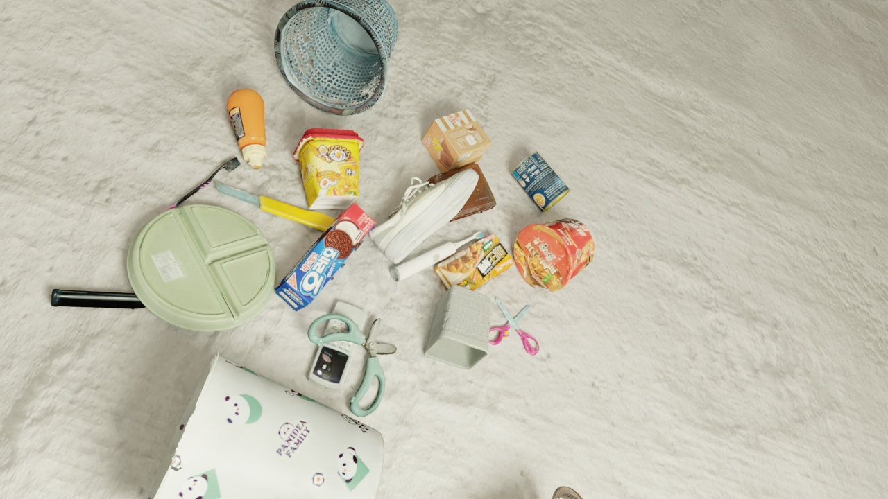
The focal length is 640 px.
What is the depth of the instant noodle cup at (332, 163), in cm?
115.0
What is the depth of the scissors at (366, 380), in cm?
102.8
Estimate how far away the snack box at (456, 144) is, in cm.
131.2
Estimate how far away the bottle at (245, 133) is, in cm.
115.0
